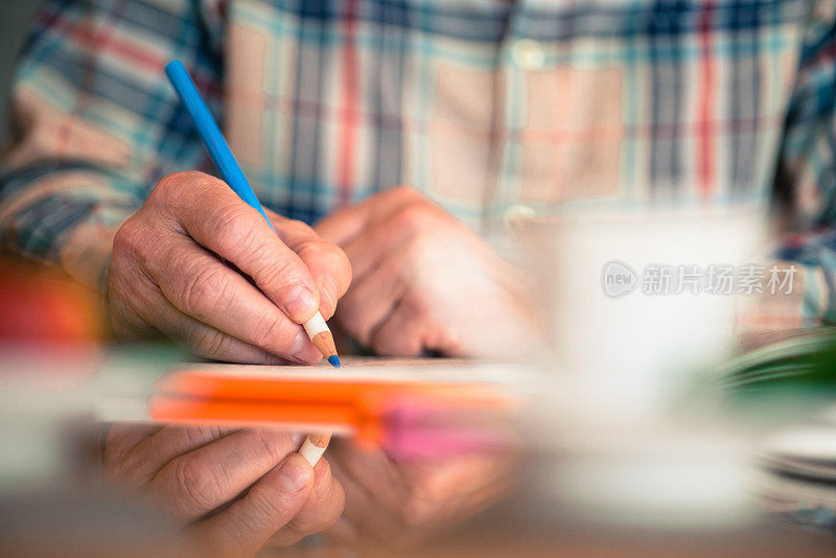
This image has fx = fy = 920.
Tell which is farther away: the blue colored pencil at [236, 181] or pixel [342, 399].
The blue colored pencil at [236, 181].
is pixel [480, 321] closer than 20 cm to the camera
No.
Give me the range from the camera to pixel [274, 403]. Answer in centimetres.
About 30.0 cm.
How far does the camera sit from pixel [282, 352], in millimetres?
About 380 mm.
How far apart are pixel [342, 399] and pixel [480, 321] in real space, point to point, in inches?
About 7.4 in.
